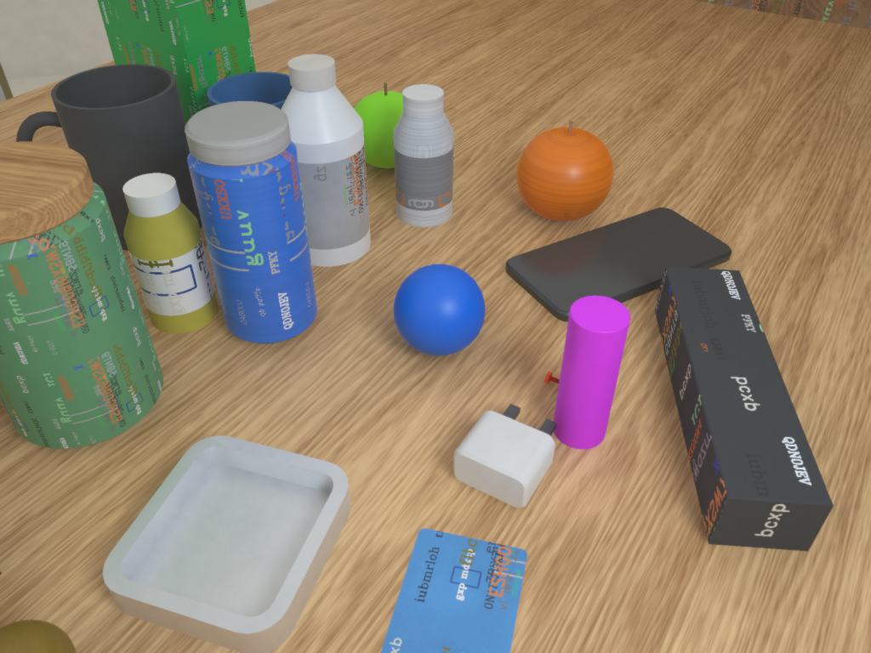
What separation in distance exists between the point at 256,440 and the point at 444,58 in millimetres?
606

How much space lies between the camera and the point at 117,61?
0.593 m

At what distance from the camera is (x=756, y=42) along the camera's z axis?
91.0 cm

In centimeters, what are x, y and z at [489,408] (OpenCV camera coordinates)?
(3.1, 4.8, 43.0)

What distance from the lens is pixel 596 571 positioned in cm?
34.8

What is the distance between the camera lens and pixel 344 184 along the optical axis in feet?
1.653

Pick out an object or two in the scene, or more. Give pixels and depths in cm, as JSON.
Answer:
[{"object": "ball", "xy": [439, 309], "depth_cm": 42.7}, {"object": "phone", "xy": [615, 260], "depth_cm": 53.2}]

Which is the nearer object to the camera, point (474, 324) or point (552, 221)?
point (474, 324)

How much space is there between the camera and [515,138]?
2.314 feet

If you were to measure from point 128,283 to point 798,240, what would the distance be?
478 millimetres

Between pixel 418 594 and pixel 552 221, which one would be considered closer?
pixel 418 594

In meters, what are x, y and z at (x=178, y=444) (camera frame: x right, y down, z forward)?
(-0.143, 0.065, 0.409)

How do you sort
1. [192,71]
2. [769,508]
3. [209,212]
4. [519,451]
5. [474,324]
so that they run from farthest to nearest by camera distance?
1. [192,71]
2. [474,324]
3. [209,212]
4. [519,451]
5. [769,508]

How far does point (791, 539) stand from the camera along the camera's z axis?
1.151 feet

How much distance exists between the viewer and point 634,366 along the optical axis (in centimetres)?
45.8

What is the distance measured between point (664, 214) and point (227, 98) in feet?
1.146

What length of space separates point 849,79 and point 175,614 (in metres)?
0.859

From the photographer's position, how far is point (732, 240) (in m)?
0.568
